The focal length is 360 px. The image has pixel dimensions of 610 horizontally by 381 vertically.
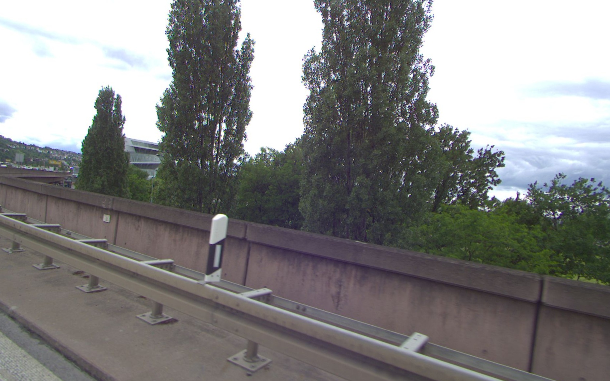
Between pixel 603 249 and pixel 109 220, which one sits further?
pixel 603 249

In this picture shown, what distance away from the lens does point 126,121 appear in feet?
181

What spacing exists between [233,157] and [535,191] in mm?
19636

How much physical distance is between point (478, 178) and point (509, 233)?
902cm

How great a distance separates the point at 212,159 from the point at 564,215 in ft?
72.0

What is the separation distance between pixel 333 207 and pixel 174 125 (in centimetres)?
1168

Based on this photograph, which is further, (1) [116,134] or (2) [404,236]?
(1) [116,134]

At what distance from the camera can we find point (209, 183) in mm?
21221

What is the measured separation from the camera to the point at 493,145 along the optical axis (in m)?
26.3

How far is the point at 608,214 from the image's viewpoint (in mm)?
21300

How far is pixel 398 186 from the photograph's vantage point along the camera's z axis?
47.7 ft

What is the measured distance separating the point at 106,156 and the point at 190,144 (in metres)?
38.6

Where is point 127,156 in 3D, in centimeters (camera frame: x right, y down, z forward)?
(-2731, -495, 5471)

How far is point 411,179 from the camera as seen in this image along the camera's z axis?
14251 mm

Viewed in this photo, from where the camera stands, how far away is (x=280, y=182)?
84.8ft

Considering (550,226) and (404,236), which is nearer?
(404,236)

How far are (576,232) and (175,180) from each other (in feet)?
78.6

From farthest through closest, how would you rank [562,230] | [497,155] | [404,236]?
1. [497,155]
2. [562,230]
3. [404,236]

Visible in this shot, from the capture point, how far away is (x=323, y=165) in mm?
14339

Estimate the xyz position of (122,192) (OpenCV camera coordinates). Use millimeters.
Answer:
(-27685, 281, 53954)

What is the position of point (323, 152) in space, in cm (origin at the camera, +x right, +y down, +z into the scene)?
(70, -140, 1380)

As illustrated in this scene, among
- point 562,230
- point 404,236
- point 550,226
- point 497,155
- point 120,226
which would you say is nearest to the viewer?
point 120,226

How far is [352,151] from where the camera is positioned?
1436 centimetres
